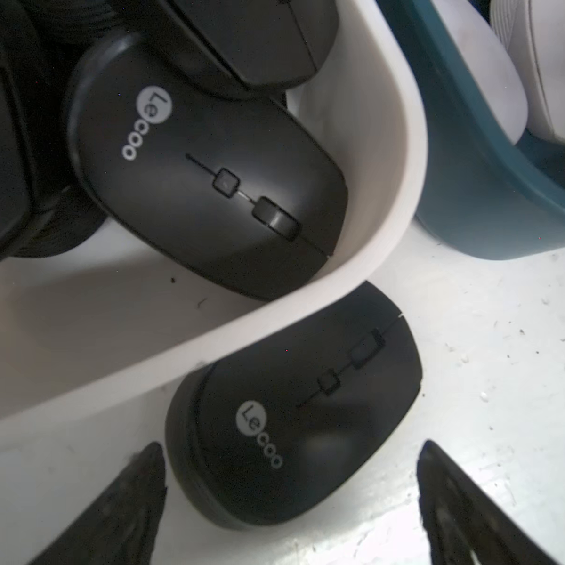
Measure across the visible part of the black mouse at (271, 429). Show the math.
Actual span ≈ 9.2 cm
Endpoints: (178, 479), (417, 354)
Span in the image = sqrt((417 - 178)^2 + (479 - 354)^2) = 270 px
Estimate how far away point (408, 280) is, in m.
0.14
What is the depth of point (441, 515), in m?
0.08
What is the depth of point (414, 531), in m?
0.12
